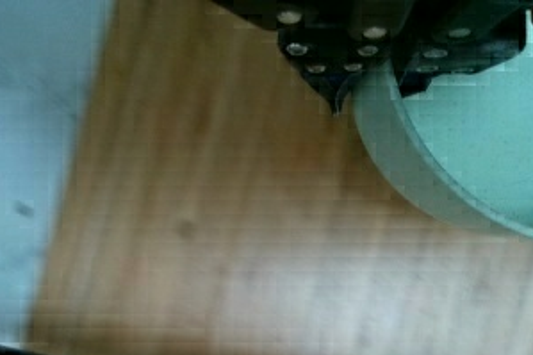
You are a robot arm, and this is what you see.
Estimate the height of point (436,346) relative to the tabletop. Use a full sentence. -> Measured up from the tabletop, point (436,346) is at 0.0 cm.
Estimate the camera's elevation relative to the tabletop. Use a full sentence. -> The lens's height over the tabletop is 26.2 cm.
